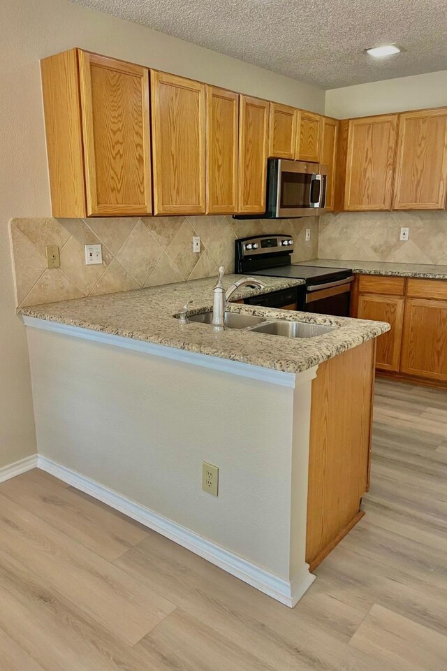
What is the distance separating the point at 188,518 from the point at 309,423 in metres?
0.70

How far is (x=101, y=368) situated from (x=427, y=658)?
1.61 meters

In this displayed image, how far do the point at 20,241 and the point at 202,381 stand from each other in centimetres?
128

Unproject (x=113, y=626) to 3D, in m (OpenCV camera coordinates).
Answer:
(-0.36, 0.96, 1.67)

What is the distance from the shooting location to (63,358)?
97.0 inches

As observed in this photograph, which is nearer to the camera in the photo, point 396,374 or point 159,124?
point 159,124

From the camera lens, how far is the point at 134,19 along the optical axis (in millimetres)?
2803

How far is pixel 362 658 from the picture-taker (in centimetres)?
154

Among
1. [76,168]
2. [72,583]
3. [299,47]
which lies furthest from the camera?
[299,47]

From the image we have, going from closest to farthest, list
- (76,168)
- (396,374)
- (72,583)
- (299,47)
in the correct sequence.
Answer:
1. (72,583)
2. (76,168)
3. (299,47)
4. (396,374)

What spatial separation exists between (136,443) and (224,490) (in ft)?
1.64

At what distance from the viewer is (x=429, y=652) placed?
156 cm

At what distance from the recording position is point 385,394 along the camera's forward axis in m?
3.84

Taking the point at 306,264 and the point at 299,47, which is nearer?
the point at 299,47

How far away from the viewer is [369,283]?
13.7 feet

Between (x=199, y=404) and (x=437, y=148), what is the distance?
311 cm

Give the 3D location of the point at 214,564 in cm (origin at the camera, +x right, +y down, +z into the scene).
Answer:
(-4, 89, 197)

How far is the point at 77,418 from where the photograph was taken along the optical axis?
2.47 m

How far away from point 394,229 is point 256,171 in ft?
5.51

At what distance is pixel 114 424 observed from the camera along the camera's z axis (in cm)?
229

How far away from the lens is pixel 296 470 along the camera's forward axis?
5.60ft

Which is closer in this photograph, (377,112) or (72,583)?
(72,583)

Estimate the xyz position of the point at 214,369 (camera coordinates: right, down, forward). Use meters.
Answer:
(-0.03, 0.12, 1.83)
